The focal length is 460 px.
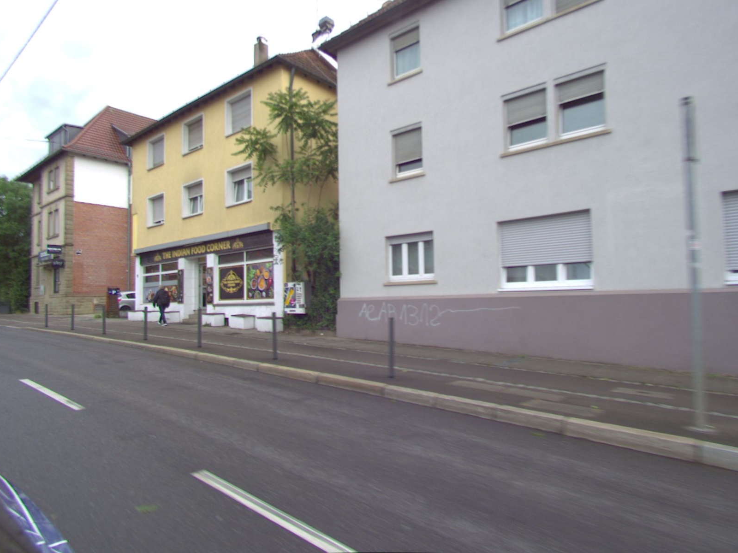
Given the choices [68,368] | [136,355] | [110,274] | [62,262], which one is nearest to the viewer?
[68,368]

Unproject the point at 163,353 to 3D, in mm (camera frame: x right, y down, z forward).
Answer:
(-4909, 1787, 11219)

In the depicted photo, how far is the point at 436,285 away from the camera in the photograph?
12060 millimetres

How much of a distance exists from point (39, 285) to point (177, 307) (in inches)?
909

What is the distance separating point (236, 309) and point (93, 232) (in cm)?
2054

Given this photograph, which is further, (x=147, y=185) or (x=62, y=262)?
(x=62, y=262)

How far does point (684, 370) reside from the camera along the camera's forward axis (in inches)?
328

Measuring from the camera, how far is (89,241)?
1273 inches

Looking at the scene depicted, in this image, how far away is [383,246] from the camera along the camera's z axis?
13320mm

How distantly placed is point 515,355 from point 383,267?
15.0 ft

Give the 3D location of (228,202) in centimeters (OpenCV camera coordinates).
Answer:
(-563, -287, 1867)

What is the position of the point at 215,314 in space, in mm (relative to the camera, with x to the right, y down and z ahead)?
(-6231, 1527, 18933)

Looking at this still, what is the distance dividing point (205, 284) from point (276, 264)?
26.7 ft

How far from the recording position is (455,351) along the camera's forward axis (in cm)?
1138

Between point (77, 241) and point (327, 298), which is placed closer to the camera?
point (327, 298)

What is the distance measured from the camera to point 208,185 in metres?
19.4

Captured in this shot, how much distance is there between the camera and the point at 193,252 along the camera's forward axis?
801 inches

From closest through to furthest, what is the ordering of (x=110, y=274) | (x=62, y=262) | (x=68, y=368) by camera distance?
(x=68, y=368) → (x=62, y=262) → (x=110, y=274)

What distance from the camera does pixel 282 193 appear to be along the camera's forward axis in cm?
1628

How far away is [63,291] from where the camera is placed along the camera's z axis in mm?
31232

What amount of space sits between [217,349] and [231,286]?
25.5 ft

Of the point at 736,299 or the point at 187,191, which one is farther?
the point at 187,191

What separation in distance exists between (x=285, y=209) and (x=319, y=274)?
8.59 ft
